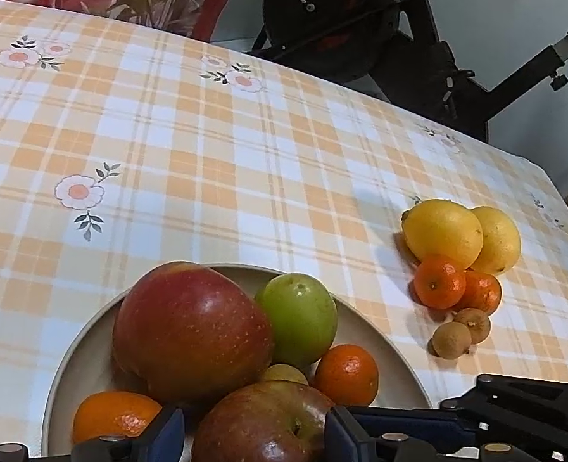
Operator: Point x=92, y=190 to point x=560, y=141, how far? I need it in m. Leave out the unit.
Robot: 1.476
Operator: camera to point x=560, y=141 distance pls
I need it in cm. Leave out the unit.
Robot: 132.0
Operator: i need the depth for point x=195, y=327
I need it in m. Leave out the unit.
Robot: 0.175
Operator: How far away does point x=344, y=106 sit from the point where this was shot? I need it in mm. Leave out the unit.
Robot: 504
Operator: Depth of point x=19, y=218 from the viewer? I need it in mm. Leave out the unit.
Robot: 241
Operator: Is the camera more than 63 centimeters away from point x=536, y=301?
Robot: no
